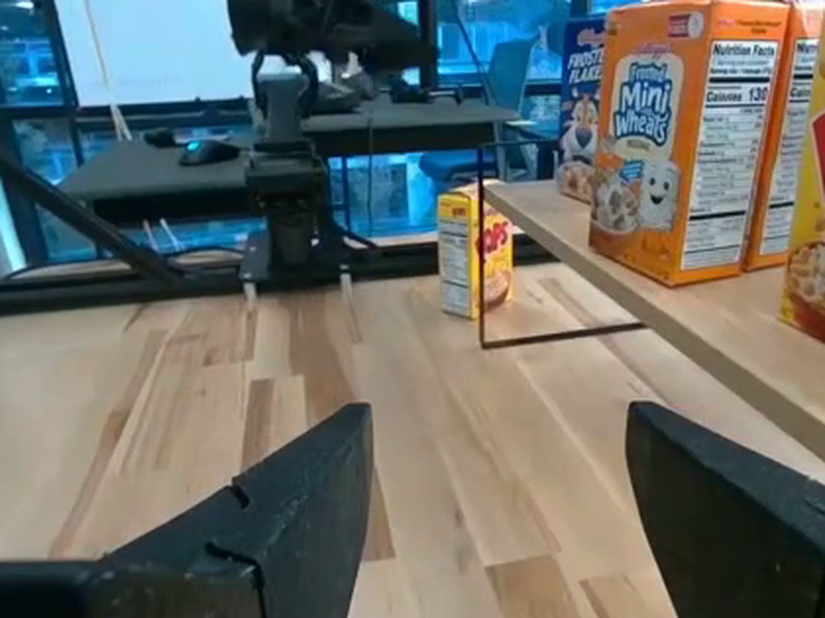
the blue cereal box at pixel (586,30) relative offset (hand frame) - Right by 0.08 meters; up by 0.09 meters; forward by 0.37 meters.
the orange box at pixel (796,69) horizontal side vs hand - Right.
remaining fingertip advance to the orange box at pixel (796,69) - 0.20 meters.
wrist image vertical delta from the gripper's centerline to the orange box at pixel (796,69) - Up by 0.06 meters.
